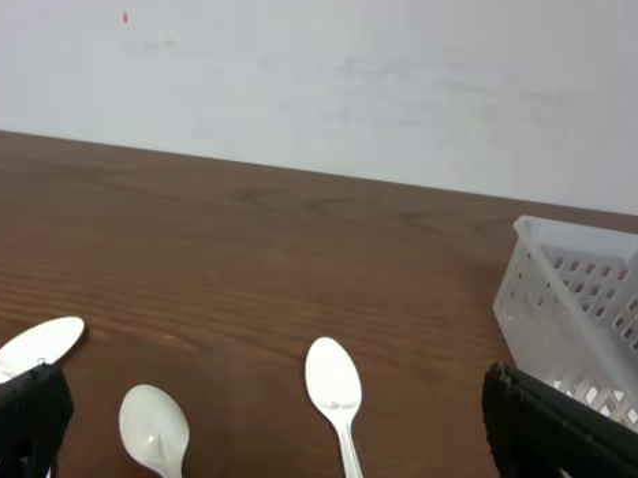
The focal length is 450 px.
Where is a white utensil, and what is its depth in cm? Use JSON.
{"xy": [329, 369], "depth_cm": 30.5}
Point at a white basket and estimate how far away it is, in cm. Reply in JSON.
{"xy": [600, 306], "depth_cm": 37.9}
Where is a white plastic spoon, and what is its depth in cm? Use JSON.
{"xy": [47, 340], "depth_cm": 29.5}
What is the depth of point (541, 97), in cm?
54.5
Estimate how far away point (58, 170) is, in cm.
52.9
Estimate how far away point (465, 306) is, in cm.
40.4
